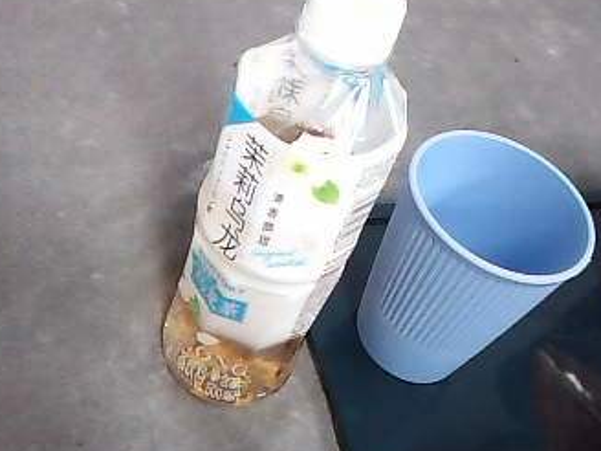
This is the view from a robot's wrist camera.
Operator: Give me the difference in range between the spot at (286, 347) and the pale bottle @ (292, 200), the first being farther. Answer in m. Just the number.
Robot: 0.078
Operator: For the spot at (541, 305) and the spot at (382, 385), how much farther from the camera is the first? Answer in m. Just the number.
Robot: 0.062
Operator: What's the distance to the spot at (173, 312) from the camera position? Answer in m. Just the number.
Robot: 0.373
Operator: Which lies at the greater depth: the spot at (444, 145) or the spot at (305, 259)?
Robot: spot at (444, 145)
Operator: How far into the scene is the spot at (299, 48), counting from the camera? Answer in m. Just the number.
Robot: 0.258
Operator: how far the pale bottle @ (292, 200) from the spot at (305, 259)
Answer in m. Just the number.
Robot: 0.031
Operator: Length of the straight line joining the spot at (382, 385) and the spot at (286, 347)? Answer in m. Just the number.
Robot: 0.074
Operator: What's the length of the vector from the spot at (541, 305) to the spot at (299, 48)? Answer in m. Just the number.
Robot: 0.269
